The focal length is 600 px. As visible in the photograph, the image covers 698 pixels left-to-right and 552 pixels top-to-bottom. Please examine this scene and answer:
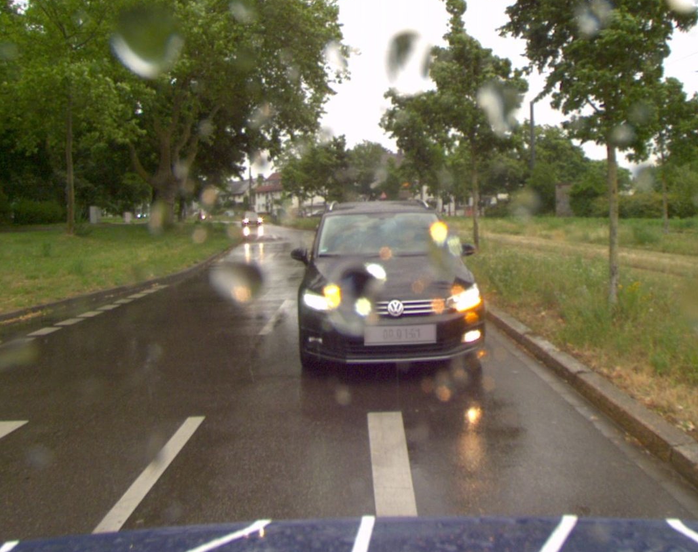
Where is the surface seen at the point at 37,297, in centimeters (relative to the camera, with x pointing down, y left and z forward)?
(35, 580, 1148)

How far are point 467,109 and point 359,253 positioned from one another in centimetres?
722

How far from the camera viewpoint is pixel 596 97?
6474 millimetres

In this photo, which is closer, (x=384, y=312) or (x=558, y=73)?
(x=384, y=312)

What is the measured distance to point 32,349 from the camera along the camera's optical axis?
25.9ft

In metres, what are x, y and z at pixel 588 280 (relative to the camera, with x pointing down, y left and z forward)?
(0.05, -3.68, 9.03)

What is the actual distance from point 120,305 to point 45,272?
8.72ft

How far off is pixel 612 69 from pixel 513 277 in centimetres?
332

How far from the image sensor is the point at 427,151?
20.5 metres

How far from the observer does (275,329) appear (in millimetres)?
8598

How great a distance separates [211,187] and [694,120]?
37142 millimetres

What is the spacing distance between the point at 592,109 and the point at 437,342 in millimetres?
3663

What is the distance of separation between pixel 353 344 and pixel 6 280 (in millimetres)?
10162

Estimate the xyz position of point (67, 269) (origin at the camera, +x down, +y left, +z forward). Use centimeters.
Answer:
(-23, 683, 1485)

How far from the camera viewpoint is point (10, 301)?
10.9 m

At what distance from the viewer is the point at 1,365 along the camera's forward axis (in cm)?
724

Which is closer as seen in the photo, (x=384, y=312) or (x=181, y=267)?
(x=384, y=312)

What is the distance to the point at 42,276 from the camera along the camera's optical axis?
1334cm

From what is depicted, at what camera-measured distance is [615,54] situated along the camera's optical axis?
623 cm

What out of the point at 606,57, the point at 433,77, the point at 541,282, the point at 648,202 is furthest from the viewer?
the point at 648,202

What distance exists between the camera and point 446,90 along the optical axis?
532 inches

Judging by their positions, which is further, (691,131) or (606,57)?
(691,131)

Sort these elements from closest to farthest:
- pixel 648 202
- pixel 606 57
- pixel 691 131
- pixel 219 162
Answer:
pixel 606 57, pixel 691 131, pixel 219 162, pixel 648 202
